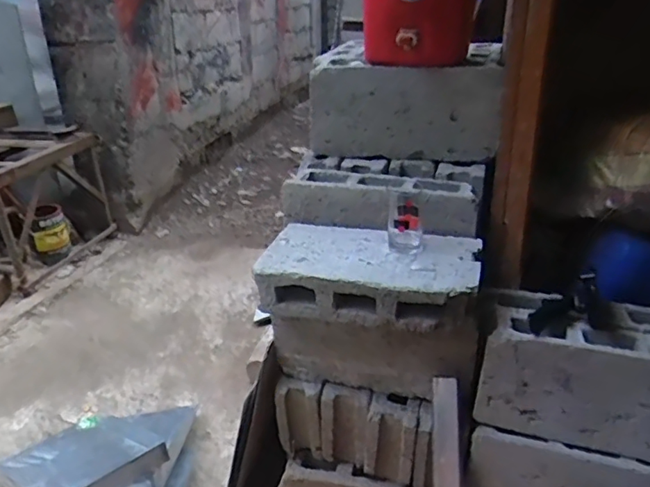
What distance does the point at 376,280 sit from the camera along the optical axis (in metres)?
0.942

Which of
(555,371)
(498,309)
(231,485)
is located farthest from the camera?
(231,485)

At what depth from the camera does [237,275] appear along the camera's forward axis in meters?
2.373

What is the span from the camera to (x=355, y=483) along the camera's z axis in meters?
1.145

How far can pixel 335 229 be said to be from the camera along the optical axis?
1.116m

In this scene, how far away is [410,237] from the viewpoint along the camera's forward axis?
1043mm

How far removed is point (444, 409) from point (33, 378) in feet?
4.567

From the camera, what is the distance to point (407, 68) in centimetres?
108.4

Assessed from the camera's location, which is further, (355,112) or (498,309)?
(355,112)

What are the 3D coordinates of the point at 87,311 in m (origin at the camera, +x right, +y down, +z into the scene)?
(-0.916, 0.264, 2.096)

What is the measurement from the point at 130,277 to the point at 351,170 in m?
1.561

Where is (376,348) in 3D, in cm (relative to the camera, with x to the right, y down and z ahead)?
(10.1, 20.8, 107.8)

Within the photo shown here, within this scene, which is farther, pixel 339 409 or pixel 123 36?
pixel 123 36

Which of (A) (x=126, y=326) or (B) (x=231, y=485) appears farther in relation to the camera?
(A) (x=126, y=326)

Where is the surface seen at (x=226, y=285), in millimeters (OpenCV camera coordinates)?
(-416, 178, 2306)

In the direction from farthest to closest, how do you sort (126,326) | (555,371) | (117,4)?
1. (117,4)
2. (126,326)
3. (555,371)

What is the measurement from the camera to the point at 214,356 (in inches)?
74.92

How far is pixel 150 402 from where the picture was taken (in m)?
1.672

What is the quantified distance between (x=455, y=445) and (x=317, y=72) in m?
0.786

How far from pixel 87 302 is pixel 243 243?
851mm

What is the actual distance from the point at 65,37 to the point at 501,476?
7.762ft

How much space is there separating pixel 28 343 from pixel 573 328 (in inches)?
70.33

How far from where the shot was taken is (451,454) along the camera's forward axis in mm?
1023
